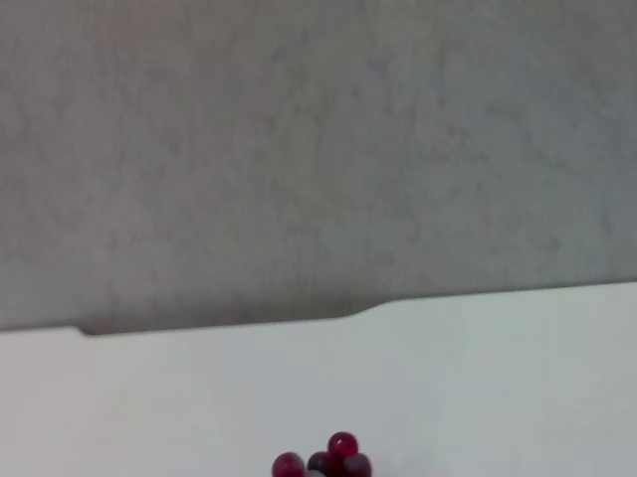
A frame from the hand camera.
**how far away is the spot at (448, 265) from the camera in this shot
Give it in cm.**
around 52.8 centimeters

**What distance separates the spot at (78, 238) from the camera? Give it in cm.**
around 64.5 centimeters

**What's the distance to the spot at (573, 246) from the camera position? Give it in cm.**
around 48.5 centimeters

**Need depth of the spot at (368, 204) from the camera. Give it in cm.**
around 52.1 centimeters

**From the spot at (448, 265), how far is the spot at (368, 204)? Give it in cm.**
around 8.9 centimeters

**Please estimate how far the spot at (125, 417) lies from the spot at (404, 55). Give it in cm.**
around 38.7 centimeters

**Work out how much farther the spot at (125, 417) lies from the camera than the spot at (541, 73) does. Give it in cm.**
around 11.1 centimeters

